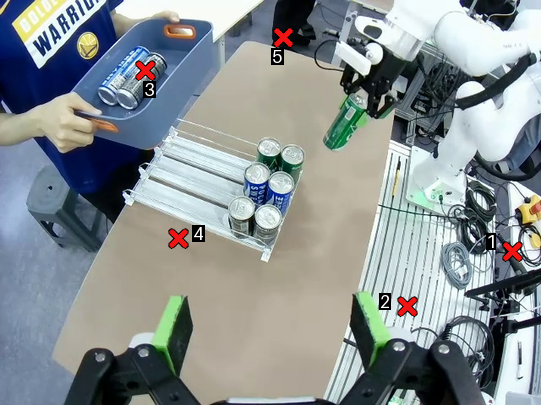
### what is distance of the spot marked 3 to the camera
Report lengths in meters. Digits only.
0.505

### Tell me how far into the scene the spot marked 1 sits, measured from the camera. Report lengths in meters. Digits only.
0.817

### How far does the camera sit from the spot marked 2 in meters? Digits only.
0.791

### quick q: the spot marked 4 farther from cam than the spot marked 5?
no

